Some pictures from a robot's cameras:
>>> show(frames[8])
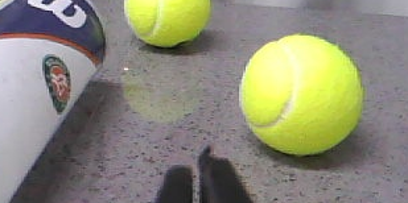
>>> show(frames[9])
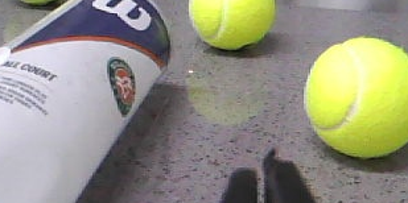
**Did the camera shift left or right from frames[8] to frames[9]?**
Left

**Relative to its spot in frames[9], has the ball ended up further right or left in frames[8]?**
Left

